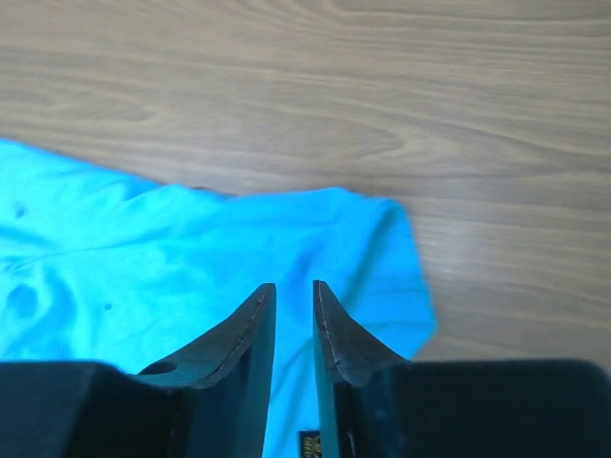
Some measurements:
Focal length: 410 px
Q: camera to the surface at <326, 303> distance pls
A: 11.8 cm.
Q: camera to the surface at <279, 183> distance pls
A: 23.4 cm.
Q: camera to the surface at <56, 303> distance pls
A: 24.8 cm.
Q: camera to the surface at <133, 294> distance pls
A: 24.0 cm.
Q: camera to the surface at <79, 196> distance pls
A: 24.4 cm.
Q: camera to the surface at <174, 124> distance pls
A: 24.6 cm.
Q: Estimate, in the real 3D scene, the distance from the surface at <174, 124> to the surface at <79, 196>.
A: 7.1 cm.
